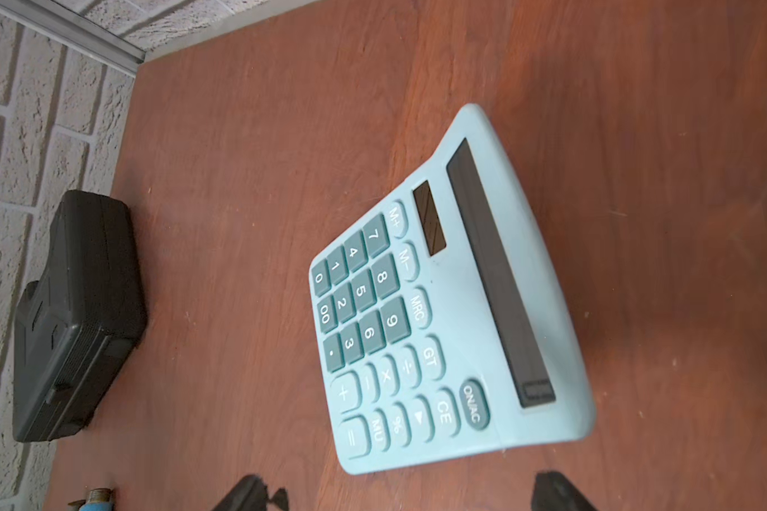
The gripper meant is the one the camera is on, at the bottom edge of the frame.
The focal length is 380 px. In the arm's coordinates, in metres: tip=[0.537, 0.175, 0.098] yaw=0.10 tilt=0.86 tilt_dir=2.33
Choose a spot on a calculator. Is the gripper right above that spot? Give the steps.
Calculator: at (453, 368)
Where the gripper would land: (488, 454)
Error right in the image ≈ -0.013 m
Error up in the image ≈ 0.028 m
Image right, in the arm's axes = (cos(yaw), sin(yaw)) = (cos(0.10), sin(0.10)) = (0.995, 0.100)
Image up, in the arm's axes = (-sin(yaw), cos(yaw)) = (-0.100, 0.995)
Move = error right * image right + error up * image up = -0.013 * (0.995, 0.100) + 0.028 * (-0.100, 0.995) = (-0.016, 0.027) m
New position = tip + move = (0.537, 0.175) + (-0.016, 0.027) = (0.521, 0.202) m
Distance to move = sqrt((-0.016)^2 + 0.027^2) = 0.031 m
Lined up (within 0.02 m)? 0.031 >= 0.02, so no
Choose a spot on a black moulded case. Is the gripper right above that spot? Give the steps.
Black moulded case: at (81, 310)
Where the gripper would land: (488, 454)
Error right in the image ≈ -0.407 m
Error up in the image ≈ 0.069 m
Image right, in the arm's axes = (cos(yaw), sin(yaw)) = (cos(0.10), sin(0.10)) = (0.995, 0.100)
Image up, in the arm's axes = (-sin(yaw), cos(yaw)) = (-0.100, 0.995)
Move = error right * image right + error up * image up = -0.407 * (0.995, 0.100) + 0.069 * (-0.100, 0.995) = (-0.412, 0.028) m
New position = tip + move = (0.537, 0.175) + (-0.412, 0.028) = (0.125, 0.203) m
Distance to move = sqrt((-0.412)^2 + 0.028^2) = 0.413 m
Lined up (within 0.02 m)? 0.413 >= 0.02, so no
